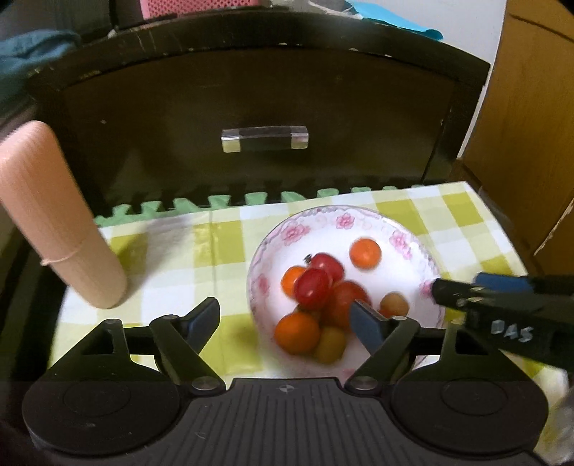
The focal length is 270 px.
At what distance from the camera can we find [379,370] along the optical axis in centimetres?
6.6

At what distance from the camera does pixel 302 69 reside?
22.2 centimetres

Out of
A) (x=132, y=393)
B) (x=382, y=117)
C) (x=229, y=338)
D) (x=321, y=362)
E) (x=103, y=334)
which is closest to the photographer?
(x=132, y=393)

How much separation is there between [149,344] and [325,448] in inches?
2.94

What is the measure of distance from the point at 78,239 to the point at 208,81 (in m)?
0.18

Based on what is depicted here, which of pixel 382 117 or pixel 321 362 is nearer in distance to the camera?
pixel 321 362

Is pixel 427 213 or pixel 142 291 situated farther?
pixel 427 213

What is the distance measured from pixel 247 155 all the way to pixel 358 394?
28.0cm

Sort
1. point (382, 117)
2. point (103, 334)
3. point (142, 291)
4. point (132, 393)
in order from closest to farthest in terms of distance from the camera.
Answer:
point (132, 393), point (103, 334), point (142, 291), point (382, 117)

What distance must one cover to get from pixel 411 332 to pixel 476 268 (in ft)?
0.88

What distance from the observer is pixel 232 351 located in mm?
219

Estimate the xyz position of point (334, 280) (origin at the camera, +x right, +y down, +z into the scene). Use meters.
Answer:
(0.043, 0.034, 0.239)

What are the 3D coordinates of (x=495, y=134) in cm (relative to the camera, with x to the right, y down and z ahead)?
(66.6, -34.4, 61.0)

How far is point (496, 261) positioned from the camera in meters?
0.28

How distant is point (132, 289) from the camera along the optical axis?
0.25 metres

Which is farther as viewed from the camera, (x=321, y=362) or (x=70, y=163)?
(x=70, y=163)

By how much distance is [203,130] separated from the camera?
0.858 ft

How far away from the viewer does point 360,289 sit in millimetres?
213

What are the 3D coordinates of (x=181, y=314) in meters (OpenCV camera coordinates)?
(-0.100, 0.069, 0.236)

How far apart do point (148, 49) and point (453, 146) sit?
1.274ft

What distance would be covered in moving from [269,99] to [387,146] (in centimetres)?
15.8

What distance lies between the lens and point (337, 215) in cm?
28.2

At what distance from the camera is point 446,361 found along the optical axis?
0.06m
